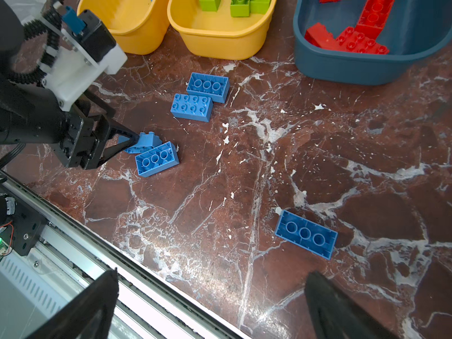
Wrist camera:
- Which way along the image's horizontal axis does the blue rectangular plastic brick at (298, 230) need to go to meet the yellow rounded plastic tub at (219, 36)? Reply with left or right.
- left
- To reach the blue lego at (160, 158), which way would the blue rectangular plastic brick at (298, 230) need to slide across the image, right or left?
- left
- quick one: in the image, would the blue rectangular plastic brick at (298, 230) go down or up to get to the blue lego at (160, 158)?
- up
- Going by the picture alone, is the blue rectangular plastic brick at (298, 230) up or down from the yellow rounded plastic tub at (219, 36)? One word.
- down
